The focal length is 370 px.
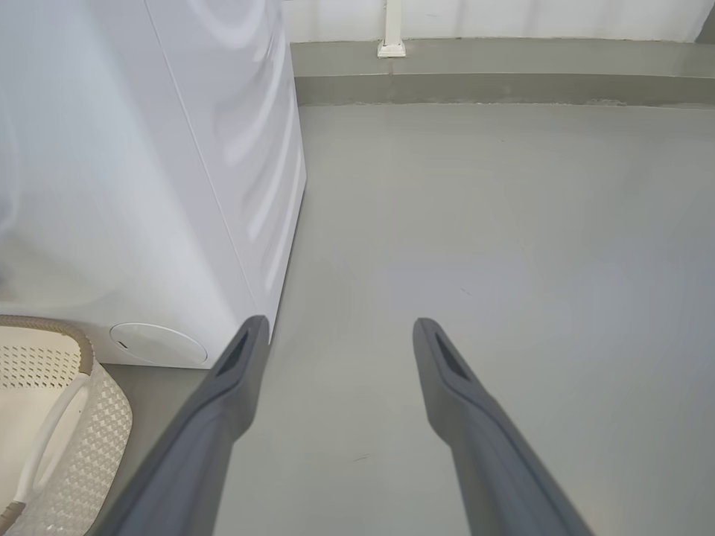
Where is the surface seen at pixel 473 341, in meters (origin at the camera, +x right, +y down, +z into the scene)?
(0.147, 0.094, 0.473)

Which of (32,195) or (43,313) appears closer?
(32,195)

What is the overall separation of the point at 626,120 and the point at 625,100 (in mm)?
88

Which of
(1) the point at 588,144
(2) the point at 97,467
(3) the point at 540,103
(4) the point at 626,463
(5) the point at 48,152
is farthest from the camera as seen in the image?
(3) the point at 540,103

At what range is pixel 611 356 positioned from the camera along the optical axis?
0.45 metres

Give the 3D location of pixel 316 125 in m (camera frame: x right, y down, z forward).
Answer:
(-0.095, -0.338, 0.860)

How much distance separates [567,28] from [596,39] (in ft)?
0.28

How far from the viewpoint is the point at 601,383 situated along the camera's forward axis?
432 mm

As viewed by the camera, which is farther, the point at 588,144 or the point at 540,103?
the point at 540,103

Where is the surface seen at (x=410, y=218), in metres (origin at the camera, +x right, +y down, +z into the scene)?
(0.092, -0.084, 0.632)

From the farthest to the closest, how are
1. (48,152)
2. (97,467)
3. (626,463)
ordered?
1. (626,463)
2. (97,467)
3. (48,152)

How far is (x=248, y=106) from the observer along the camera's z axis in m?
0.36

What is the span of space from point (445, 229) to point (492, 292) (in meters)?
0.14

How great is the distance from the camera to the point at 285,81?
50.1cm

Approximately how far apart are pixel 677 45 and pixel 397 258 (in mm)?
1026

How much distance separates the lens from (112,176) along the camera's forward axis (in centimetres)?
21.9

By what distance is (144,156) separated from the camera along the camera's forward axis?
0.21m

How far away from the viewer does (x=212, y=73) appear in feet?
0.90

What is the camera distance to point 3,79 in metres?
0.17

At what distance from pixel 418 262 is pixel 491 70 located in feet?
1.87

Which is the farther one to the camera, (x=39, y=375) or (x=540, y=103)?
(x=540, y=103)

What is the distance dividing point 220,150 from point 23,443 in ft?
1.45

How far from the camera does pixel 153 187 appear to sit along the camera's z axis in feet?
0.74
